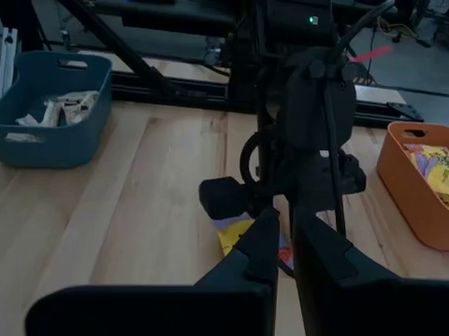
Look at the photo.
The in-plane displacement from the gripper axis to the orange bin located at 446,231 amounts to 23.6 cm to the right and 14.9 cm down.
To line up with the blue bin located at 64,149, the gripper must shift left.
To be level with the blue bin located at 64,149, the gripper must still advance 27.5 cm.
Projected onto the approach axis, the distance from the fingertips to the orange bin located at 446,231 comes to 22.8 cm.
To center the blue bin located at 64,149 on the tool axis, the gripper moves 24.9 cm to the left and 5.6 cm down.
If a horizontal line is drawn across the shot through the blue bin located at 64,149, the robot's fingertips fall below it.
